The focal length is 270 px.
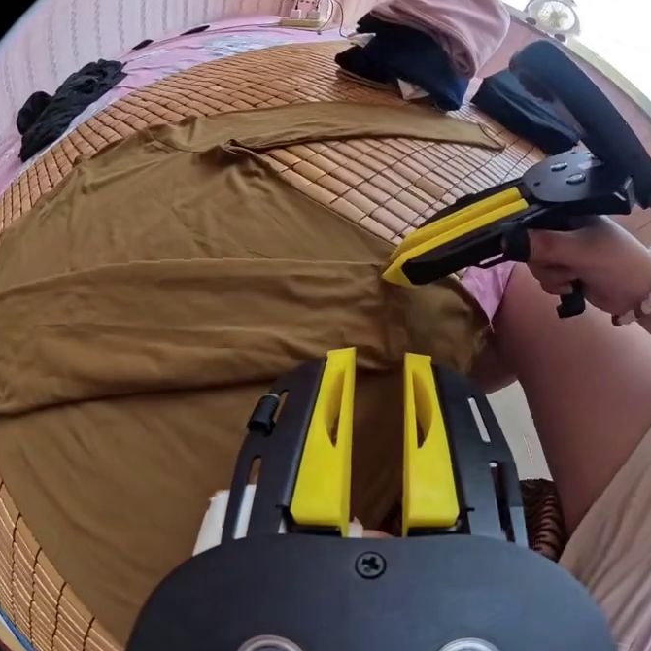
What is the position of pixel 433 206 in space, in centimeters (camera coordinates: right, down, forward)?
(11.7, -13.8, 27.9)

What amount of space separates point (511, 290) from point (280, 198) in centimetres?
27.5

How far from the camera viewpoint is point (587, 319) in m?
0.18

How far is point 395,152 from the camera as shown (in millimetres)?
321

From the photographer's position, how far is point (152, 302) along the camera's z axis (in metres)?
0.20

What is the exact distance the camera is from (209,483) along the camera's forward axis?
0.509 feet

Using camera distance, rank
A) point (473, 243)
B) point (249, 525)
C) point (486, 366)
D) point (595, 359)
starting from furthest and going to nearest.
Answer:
point (486, 366) → point (595, 359) → point (473, 243) → point (249, 525)

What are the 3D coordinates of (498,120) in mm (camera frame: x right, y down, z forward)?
(366, -490, 447)

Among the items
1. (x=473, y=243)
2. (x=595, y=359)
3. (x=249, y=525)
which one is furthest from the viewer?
(x=595, y=359)

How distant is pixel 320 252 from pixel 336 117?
28.4 cm

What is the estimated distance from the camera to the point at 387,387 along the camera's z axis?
0.19m

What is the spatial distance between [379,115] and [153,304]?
0.42 metres

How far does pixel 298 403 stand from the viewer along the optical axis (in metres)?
0.09

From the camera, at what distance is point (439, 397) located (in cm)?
8.8

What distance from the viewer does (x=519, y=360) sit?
261 millimetres

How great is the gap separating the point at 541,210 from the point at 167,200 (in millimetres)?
320

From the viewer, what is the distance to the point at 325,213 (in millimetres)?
250

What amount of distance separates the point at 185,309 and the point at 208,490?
0.13 m

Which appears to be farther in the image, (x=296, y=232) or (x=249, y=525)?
(x=296, y=232)

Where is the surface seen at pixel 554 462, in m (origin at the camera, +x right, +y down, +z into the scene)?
(0.232, 0.141, 0.193)

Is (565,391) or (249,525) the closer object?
(249,525)

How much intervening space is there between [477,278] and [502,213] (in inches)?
5.47

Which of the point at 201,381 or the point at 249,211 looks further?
the point at 249,211
